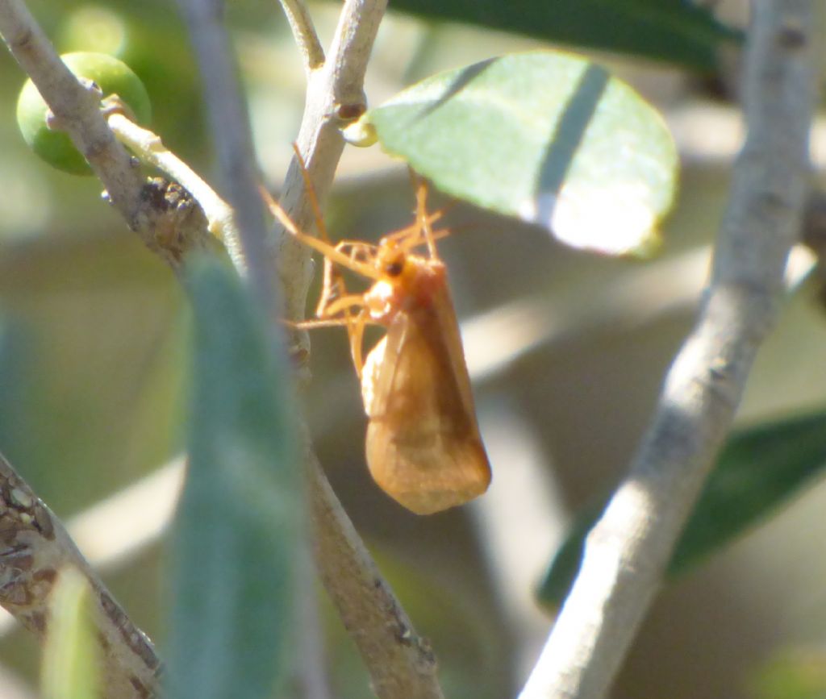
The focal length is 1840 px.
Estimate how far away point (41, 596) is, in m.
0.101
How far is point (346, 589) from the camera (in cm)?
11.0
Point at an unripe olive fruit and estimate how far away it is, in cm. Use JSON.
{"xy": [60, 139], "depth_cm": 11.5}
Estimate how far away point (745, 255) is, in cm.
14.0
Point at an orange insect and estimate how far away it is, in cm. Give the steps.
Location: (407, 362)
Edge pixels: (308, 186), (447, 505)
Apparent size = √((447 − 308)² + (505 − 186)²) = 348 px
True size ≈ 2.6 cm
Depth = focal length × true size ÷ apparent size = 1840 × 2.6 ÷ 348 = 13.7 cm
